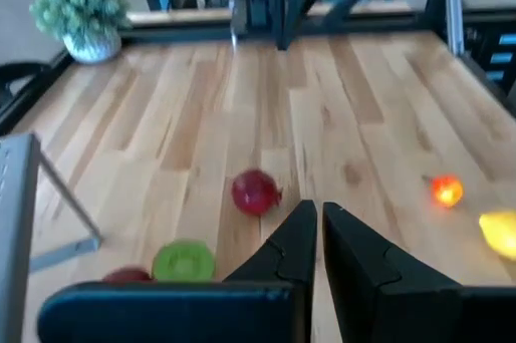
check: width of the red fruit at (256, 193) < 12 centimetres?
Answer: Yes.
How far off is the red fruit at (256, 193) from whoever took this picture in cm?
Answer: Around 32.8 centimetres.
